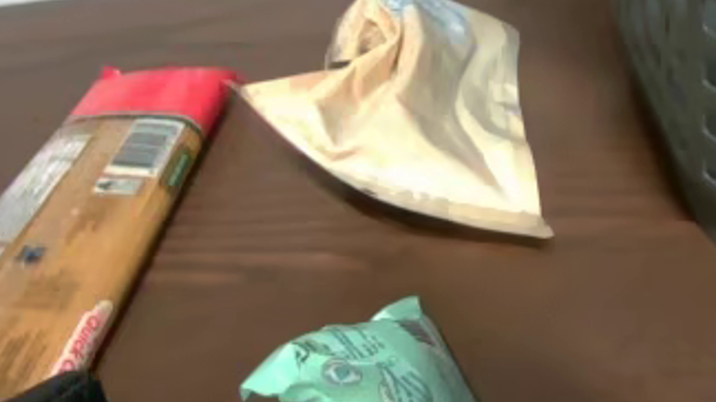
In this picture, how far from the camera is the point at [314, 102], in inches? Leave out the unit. 13
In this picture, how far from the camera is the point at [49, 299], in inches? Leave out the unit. 13
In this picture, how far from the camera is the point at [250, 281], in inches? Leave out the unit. 14
